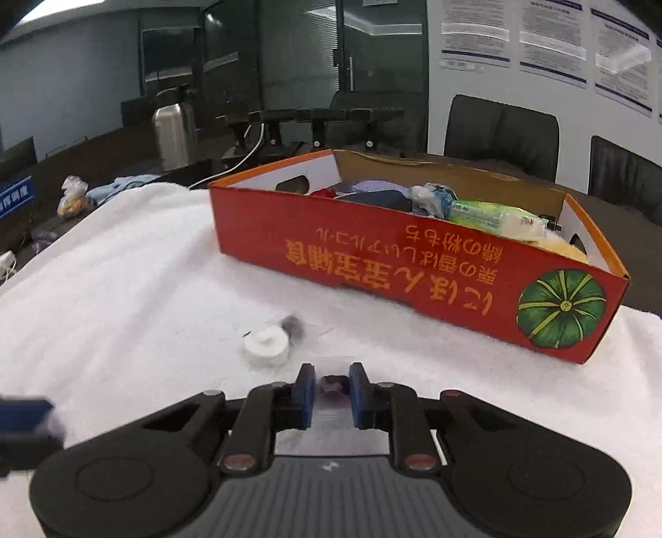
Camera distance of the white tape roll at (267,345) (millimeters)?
183 millimeters
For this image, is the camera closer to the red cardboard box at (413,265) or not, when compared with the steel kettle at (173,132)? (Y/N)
Y
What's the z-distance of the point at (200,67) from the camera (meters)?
2.978 meters
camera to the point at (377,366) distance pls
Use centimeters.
17.3 centimeters
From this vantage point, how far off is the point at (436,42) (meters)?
1.814 meters
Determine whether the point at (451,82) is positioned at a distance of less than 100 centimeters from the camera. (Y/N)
N
